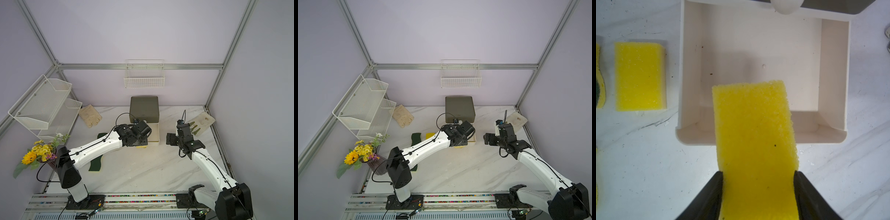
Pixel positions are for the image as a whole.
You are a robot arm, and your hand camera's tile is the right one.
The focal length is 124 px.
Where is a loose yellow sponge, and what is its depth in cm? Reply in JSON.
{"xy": [641, 76], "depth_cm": 21.9}
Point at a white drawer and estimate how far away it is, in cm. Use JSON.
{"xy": [835, 76], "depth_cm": 17.4}
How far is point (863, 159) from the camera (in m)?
0.30
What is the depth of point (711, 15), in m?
0.18
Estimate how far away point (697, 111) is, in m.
0.17
